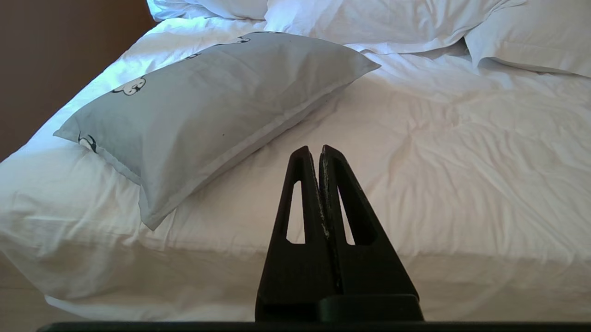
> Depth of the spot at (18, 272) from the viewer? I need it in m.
roughly 0.588 m
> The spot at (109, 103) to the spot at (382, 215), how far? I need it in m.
roughly 0.509 m
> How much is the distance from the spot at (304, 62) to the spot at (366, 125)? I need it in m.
roughly 0.196 m
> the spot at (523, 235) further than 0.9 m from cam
nope
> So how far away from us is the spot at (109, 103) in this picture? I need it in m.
roughly 0.520 m
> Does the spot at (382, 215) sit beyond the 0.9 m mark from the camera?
nope
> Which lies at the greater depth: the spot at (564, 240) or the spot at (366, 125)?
the spot at (366, 125)
